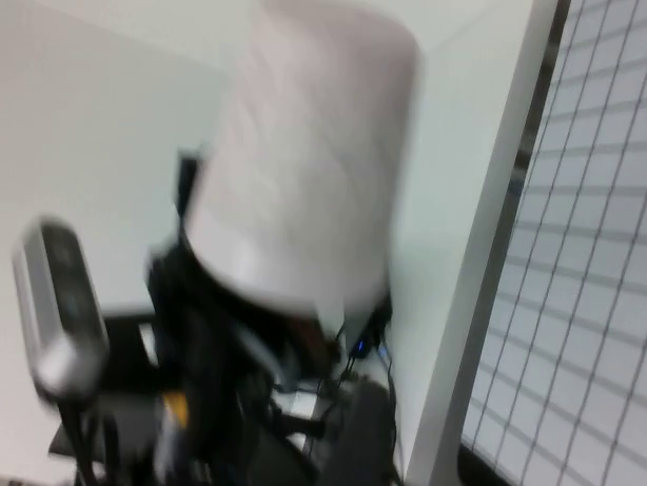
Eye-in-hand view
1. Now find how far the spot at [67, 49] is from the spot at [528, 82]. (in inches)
34.4 inches or so.
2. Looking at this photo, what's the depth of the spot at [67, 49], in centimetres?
Close to 119.0 centimetres.
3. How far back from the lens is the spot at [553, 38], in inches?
26.6 inches from the camera.
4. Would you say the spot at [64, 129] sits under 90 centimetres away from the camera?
No.
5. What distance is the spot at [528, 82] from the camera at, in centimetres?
Depth: 69.2 centimetres.
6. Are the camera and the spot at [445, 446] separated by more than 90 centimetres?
No.
